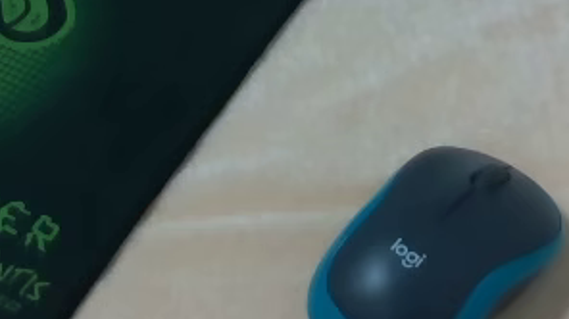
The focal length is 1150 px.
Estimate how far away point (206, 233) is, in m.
0.428
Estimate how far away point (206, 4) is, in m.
0.504
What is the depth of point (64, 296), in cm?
41.7
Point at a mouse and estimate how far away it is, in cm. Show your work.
Position in the image: (458, 233)
Edge pixels: (366, 206), (488, 318)
Size in pixels = √((488 - 366)² + (318 - 206)²) = 166 px
Physical size ≈ 5.2 cm
Depth = focal length · physical size / size in pixels = 1150 · 5.2 / 166 = 36.0 cm
